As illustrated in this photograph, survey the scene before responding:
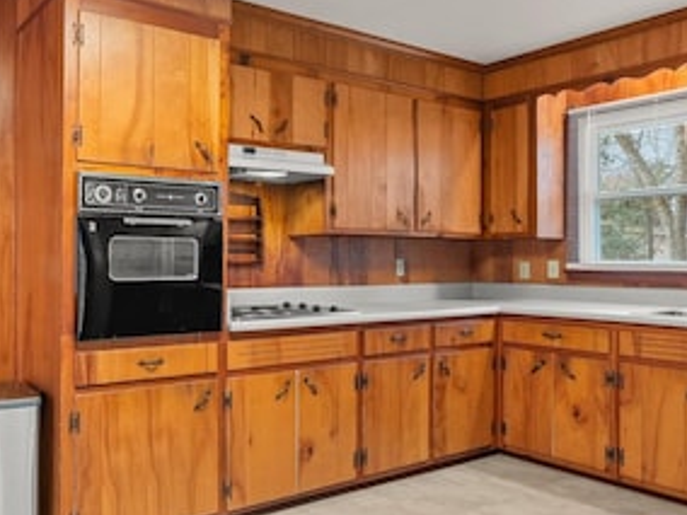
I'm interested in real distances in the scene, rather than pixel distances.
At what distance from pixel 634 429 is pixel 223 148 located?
257 cm

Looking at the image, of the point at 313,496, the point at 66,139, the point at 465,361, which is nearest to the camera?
the point at 66,139

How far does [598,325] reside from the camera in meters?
4.00

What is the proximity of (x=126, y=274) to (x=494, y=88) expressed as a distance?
322 cm

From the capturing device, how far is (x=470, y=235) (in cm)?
487

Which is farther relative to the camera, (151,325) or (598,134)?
(598,134)

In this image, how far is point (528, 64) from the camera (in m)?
4.78

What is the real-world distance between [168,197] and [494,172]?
9.23 feet

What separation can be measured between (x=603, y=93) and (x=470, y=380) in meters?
2.04

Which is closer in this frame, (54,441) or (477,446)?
(54,441)

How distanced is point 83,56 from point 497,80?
3190 mm

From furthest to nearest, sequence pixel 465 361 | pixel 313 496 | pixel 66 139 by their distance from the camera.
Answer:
pixel 465 361 > pixel 313 496 > pixel 66 139

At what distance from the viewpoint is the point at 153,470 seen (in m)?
2.69

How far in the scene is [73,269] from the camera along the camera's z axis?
2477mm

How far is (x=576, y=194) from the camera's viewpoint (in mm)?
4844

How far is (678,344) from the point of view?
374cm

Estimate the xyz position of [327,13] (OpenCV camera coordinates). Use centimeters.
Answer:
(-12, -134, 375)

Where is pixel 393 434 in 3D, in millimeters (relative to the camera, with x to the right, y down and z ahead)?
(227, 959, 3763)

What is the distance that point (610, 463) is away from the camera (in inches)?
155

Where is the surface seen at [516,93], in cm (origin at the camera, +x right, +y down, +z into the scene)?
(108, -110, 485)

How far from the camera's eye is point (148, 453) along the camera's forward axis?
2.68 meters

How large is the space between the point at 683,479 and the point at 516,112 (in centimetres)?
241
